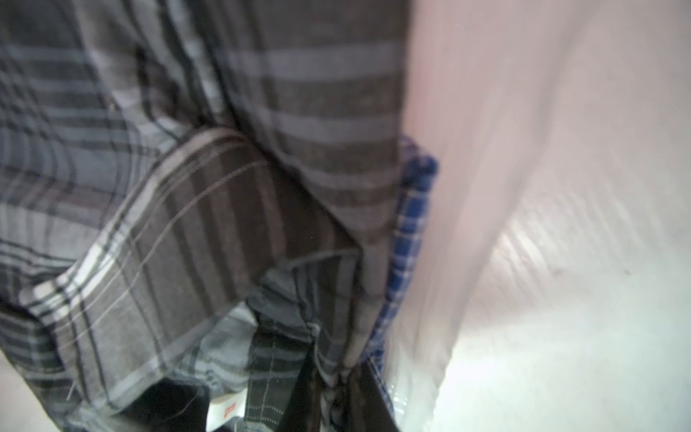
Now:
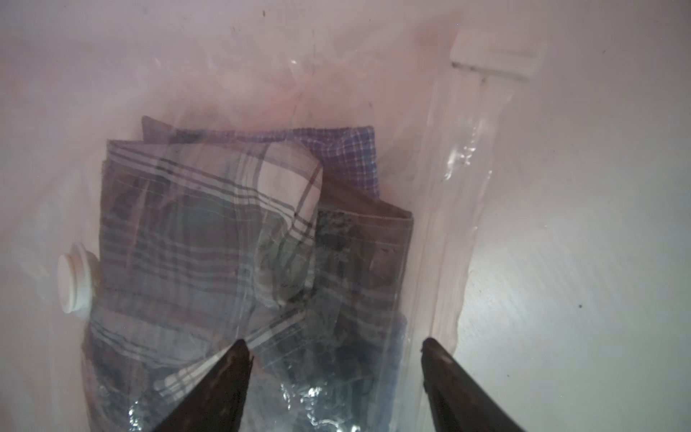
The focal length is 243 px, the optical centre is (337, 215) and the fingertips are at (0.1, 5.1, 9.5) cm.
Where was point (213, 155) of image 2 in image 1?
out of view
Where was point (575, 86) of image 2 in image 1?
out of view
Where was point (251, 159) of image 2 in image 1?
out of view
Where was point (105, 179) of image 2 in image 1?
out of view
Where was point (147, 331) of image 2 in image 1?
[9, 217]
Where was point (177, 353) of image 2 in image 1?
[52, 248]
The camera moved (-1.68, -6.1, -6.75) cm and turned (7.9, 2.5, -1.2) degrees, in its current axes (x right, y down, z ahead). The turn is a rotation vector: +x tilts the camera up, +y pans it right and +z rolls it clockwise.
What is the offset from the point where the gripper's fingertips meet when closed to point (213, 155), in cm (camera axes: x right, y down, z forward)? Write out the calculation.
In image 1: out of view, so can't triangulate
Estimated depth ≈ 15.3 cm
Right of the camera ≈ -7.8 cm
Down from the camera ≈ -3.6 cm
Offset = (right, down, depth) - fingertips = (-7.8, -3.6, 15.3) - (0.1, 5.1, 9.5) = (-7.9, -8.7, 5.8) cm
Between the fingers? no
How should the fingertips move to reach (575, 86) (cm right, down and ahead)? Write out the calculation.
In image 1: out of view, so can't triangulate
Estimated depth ≈ 12.8 cm
Right of the camera ≈ 12.6 cm
Down from the camera ≈ -6.4 cm
Offset = (right, down, depth) - fingertips = (12.6, -6.4, 12.8) - (0.1, 5.1, 9.5) = (12.5, -11.5, 3.3) cm
Between the fingers? no
